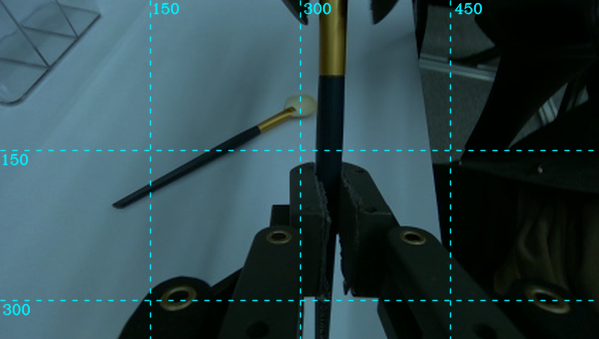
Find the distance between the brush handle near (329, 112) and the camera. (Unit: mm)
89 mm
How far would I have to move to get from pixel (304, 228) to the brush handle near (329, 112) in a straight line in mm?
34 mm
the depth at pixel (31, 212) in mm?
188 mm
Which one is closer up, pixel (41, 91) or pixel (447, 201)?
pixel (41, 91)
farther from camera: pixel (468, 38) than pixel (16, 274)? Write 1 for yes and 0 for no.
1
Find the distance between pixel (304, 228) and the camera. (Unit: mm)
77 mm
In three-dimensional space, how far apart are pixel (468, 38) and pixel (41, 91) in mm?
1623 mm
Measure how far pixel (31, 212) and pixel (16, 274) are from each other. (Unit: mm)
38 mm
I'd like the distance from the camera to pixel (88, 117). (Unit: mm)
229 mm
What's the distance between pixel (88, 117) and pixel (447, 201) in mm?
346 mm
